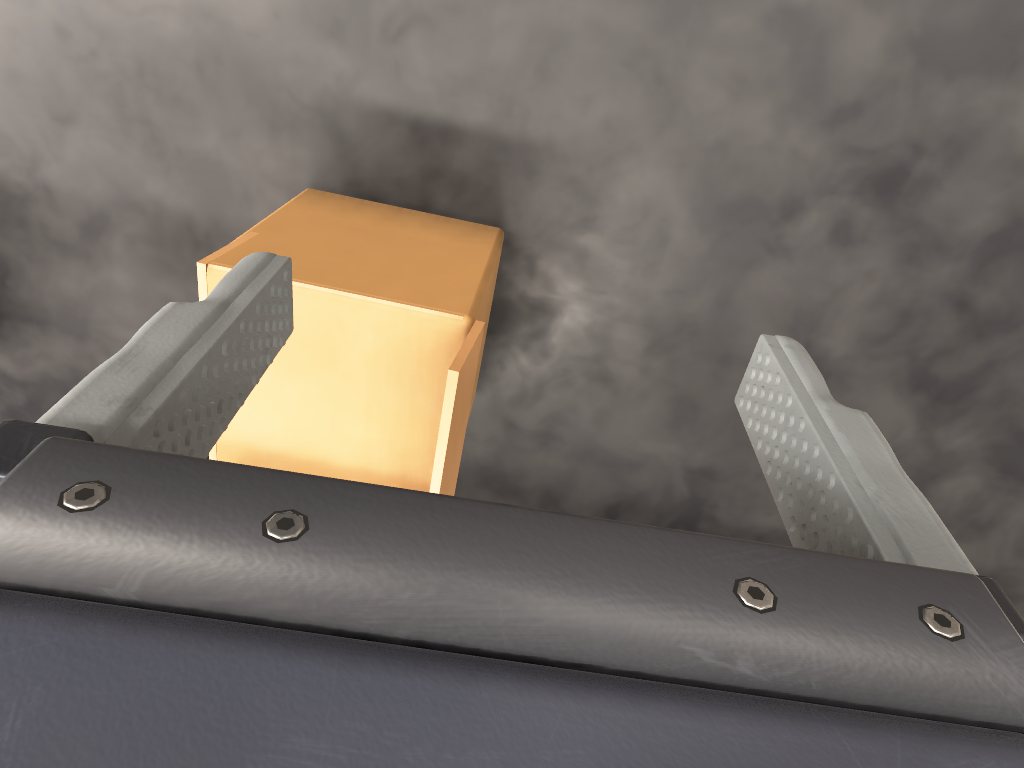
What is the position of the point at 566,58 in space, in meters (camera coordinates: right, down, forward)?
(0.028, -0.169, 0.349)

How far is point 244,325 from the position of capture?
0.131 metres

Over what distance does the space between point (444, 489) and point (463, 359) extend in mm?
66

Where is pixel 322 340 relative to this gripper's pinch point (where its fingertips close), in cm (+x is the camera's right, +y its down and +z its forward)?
(-8.6, -0.6, 13.3)

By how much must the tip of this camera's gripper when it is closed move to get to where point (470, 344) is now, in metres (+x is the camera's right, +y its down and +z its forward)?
(-0.019, -0.003, 0.102)

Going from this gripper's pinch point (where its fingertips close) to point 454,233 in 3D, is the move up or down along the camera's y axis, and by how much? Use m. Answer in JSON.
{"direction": "up", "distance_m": 0.070}

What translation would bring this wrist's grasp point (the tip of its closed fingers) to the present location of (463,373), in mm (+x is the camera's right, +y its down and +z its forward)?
(-21, 9, 95)

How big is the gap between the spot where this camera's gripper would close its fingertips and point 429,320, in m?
0.130

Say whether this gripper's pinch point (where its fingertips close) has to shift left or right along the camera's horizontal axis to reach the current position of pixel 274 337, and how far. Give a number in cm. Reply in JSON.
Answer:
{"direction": "left", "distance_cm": 5.6}

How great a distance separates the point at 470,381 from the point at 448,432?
0.108 ft

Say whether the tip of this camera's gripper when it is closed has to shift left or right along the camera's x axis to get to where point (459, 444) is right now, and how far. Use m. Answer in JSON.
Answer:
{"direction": "left", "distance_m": 0.026}

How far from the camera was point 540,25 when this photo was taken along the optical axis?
0.342 m

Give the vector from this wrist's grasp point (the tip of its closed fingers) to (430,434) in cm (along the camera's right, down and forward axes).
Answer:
(-4.1, 3.7, 15.4)

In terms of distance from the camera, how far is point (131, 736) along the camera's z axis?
0.164 feet

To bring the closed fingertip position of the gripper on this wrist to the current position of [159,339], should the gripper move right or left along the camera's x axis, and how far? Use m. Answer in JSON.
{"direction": "left", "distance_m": 0.064}

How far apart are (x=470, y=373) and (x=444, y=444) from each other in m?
0.033

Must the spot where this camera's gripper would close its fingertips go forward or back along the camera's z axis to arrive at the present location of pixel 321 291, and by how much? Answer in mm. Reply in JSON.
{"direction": "forward", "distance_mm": 122}

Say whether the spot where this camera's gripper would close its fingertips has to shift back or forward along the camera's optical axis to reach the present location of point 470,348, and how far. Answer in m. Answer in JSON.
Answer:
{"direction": "forward", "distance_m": 0.099}

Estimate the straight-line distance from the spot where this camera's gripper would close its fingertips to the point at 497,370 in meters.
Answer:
0.283

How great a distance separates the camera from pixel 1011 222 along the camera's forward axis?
36.9cm
